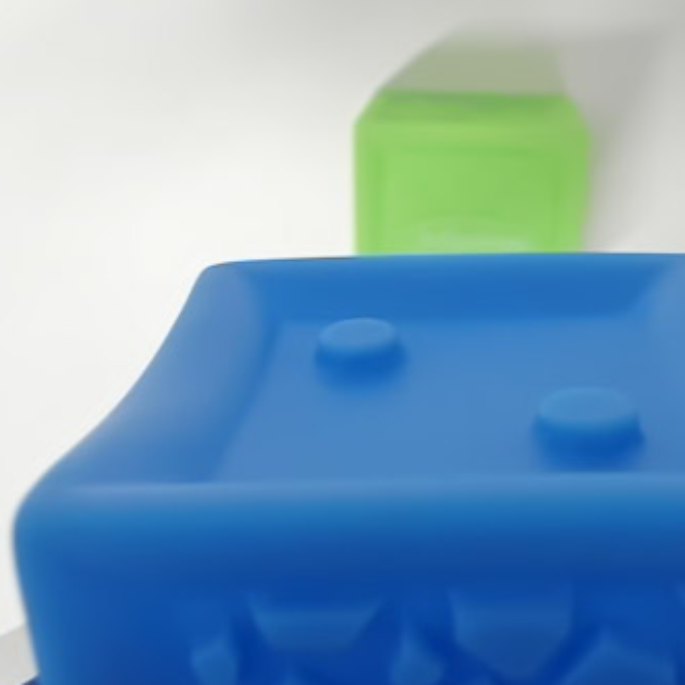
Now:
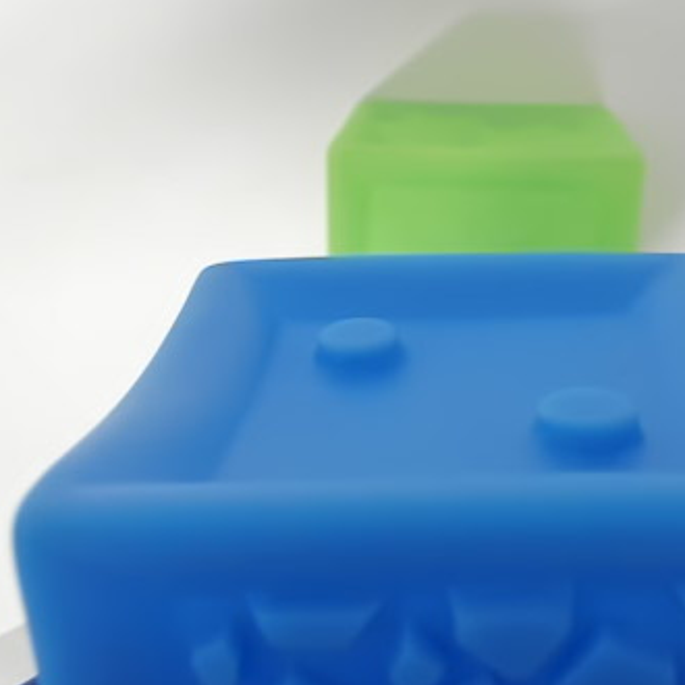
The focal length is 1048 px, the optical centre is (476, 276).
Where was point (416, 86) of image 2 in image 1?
[421, 78]
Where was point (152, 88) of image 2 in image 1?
[217, 79]
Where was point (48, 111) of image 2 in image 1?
[136, 97]
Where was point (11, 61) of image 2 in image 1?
[108, 58]
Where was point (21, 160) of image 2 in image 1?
[114, 136]
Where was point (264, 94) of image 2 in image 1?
[303, 84]
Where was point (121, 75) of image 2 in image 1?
[193, 69]
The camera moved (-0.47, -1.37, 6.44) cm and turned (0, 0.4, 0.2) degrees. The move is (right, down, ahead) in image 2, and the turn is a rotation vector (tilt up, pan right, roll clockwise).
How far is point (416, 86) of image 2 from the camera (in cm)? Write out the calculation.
Match in image 1: (421, 78)
Lens distortion: small
With the camera's turn undone = (421, 78) rotated by (0, -0.4, -0.2) degrees = (413, 78)
Disparity in y = 78 - 86 = -8 px, too small to triangulate
Estimated depth ≈ 22.4 cm
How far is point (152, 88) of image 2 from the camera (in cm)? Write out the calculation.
Match in image 1: (217, 79)
Lens distortion: small
With the camera's turn undone = (217, 79) rotated by (0, -0.4, -0.2) degrees = (209, 80)
Disparity in x = 209 - 152 = 57 px
Pixels from centre = 209 - 476 = -267 px
Depth = (focal length * move right - pixels from centre * move ahead) / disparity = (1048 * (-0.47) - (-267) * 6.44) / 57 = (-492.56 - (-1719.48)) / 57 = 1226.92 / 57 = 21.5 cm
